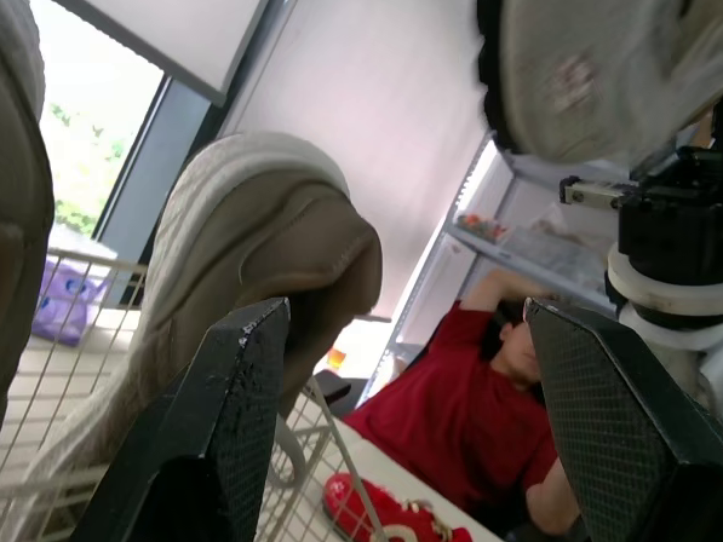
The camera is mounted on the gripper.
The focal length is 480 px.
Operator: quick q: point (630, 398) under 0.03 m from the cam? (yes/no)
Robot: No
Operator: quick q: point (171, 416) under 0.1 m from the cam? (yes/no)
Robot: Yes
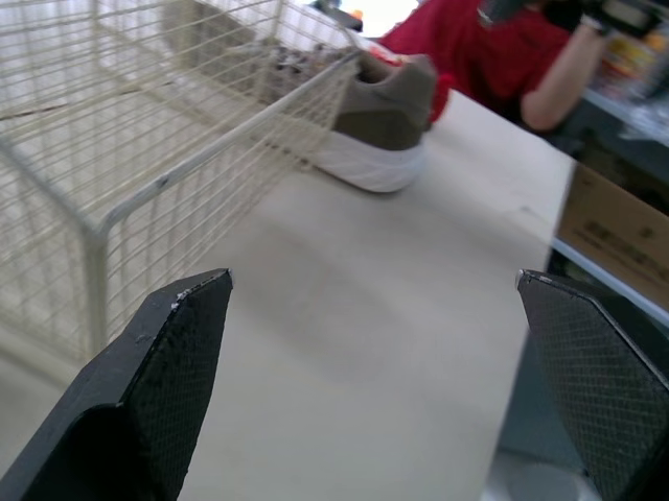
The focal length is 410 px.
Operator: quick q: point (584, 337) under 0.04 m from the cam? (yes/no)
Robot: No
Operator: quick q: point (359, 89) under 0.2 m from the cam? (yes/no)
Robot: No
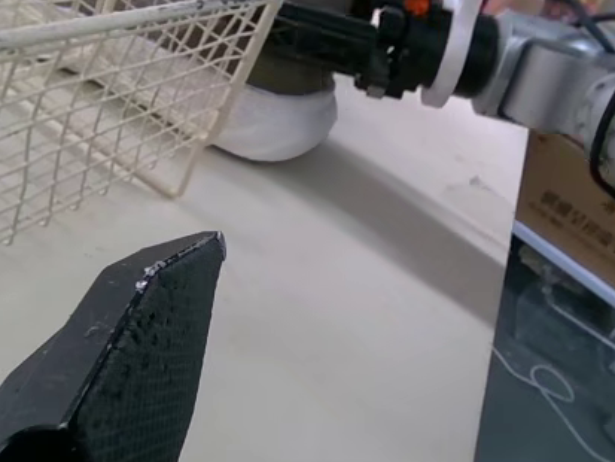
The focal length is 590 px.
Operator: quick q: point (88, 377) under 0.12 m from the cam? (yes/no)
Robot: Yes
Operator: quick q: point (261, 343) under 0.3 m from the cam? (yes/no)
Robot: Yes
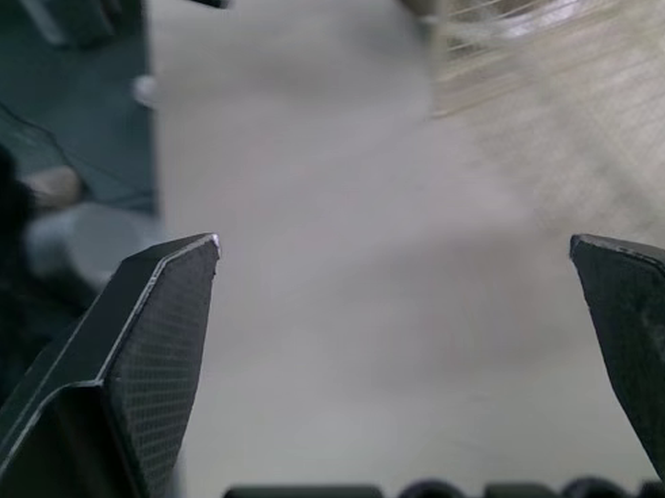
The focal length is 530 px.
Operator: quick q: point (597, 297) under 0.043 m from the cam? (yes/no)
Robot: No
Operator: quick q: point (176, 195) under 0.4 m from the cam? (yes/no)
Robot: Yes
